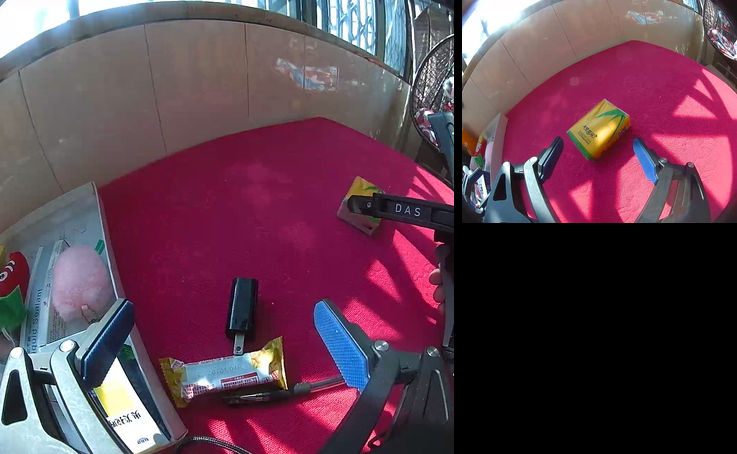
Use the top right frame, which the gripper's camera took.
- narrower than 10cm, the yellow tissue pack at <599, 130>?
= yes
